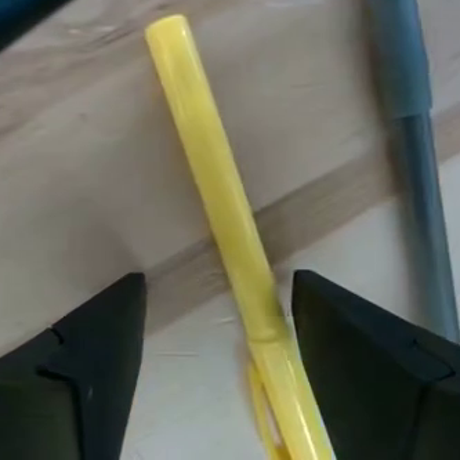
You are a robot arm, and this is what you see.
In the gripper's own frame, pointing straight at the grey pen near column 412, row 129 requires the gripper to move up.
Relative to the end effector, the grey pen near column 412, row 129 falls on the right.
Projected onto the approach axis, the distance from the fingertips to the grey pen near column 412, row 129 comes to 10 millimetres.
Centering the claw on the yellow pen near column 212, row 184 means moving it 3 millimetres to the left and 28 millimetres up.
